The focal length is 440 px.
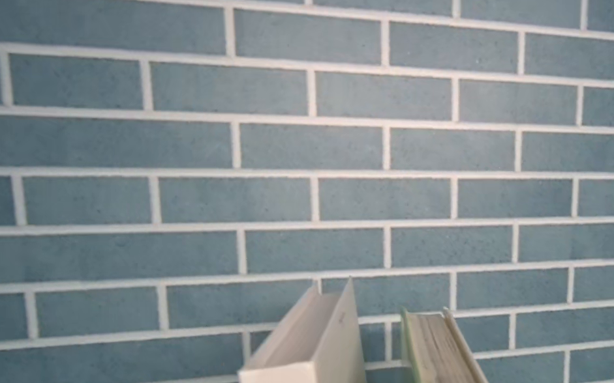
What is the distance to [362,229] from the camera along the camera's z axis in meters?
0.394

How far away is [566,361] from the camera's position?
390 mm

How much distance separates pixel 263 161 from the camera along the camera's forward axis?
39.7 centimetres

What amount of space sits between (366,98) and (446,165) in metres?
0.091

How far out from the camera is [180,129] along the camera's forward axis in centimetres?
39.9

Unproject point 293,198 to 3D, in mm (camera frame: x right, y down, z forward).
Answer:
(-9, 8, 396)

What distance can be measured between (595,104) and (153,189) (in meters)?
0.408

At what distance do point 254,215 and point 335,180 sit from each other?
7.4 cm

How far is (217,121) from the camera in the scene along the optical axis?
39.8 cm

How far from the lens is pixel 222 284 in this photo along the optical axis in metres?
0.396

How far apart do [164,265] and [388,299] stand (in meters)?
0.190

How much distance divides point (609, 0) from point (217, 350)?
0.474 metres

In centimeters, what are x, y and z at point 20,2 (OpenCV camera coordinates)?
(-19.7, -12.5, 40.3)

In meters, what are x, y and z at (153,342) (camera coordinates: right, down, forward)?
(-0.123, 0.120, 0.396)

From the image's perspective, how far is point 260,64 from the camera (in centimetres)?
39.8

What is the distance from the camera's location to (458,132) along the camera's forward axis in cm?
39.3

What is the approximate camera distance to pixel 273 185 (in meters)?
0.397

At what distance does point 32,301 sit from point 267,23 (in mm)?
276
